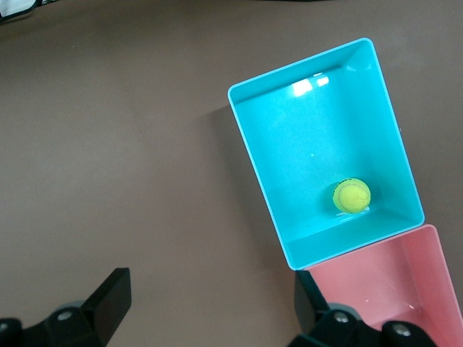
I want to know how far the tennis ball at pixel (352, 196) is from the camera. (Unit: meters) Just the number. 0.500
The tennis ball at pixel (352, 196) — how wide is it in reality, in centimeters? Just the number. 6.4
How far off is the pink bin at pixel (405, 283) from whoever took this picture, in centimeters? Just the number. 57.8
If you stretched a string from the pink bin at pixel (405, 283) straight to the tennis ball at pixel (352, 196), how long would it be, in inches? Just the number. 9.8
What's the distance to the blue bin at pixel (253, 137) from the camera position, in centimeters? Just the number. 54.4
